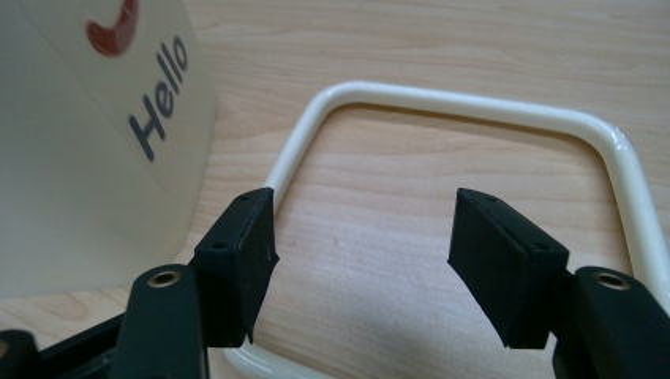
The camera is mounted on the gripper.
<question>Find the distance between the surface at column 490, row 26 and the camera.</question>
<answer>Estimated at 25 centimeters.</answer>
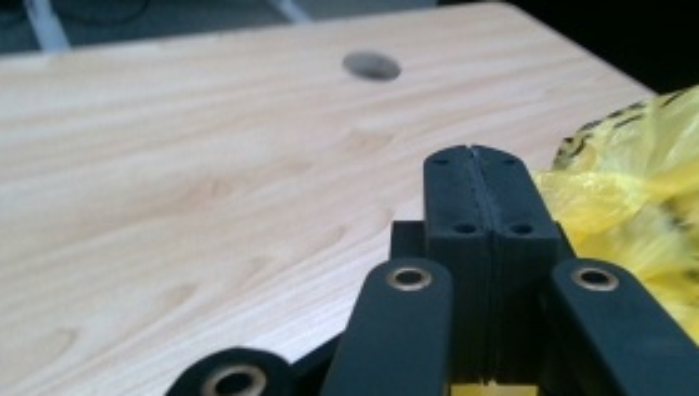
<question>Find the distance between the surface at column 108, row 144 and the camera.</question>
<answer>Estimated at 34 centimeters.</answer>
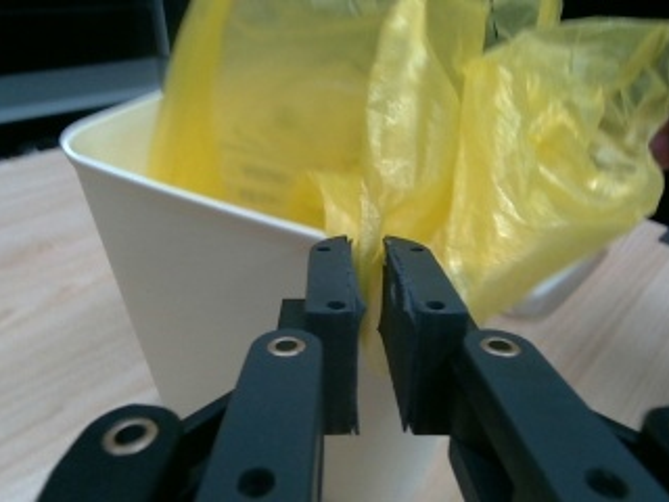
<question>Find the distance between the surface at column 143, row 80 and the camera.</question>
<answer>Estimated at 183 centimeters.</answer>
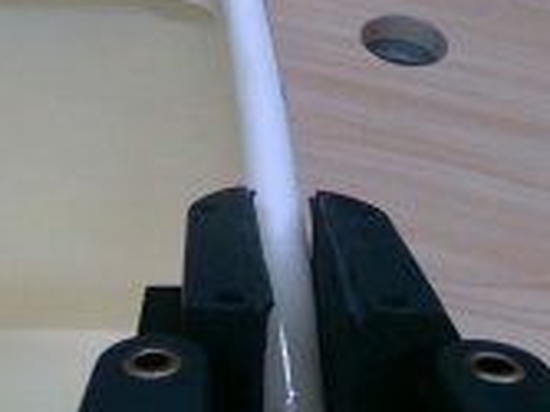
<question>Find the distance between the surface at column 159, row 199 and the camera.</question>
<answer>Estimated at 22 centimeters.</answer>
